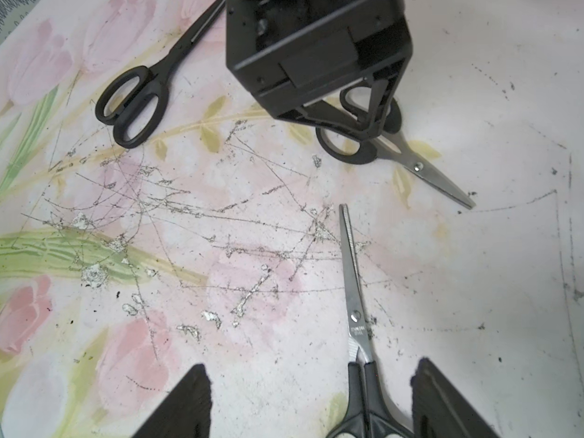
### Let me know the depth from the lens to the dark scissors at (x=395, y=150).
8.5 in

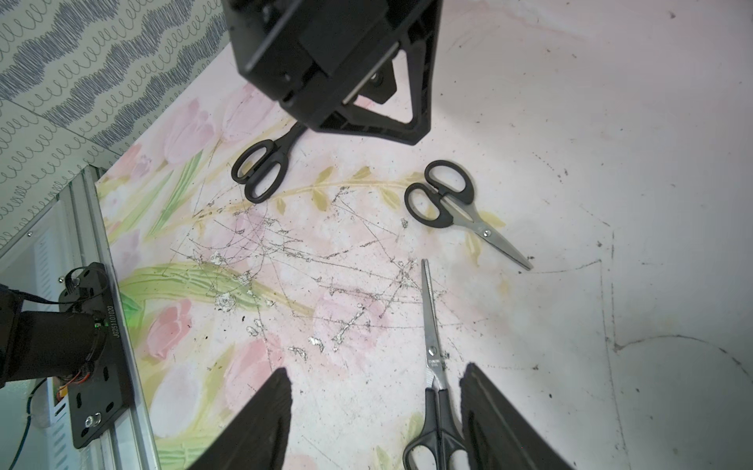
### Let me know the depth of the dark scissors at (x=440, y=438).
7.3 in

